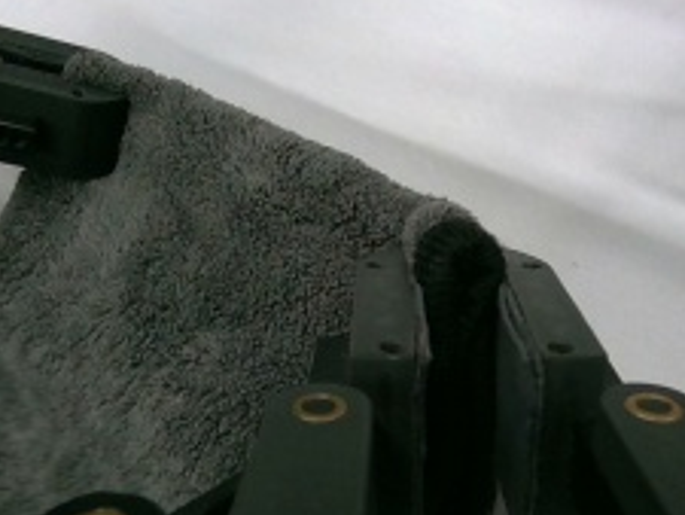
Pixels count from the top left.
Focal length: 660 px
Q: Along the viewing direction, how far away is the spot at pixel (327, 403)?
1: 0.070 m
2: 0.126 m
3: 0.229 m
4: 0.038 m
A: 1
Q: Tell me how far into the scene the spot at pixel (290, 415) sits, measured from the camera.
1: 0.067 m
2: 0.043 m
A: 1
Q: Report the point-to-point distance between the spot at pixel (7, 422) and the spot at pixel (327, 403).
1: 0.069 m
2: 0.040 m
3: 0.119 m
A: 3
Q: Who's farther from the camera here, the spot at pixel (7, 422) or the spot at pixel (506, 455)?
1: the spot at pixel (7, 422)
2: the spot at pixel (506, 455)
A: 1
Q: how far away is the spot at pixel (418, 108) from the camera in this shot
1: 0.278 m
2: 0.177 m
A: 2
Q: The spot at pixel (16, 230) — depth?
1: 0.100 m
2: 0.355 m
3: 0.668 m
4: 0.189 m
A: 4
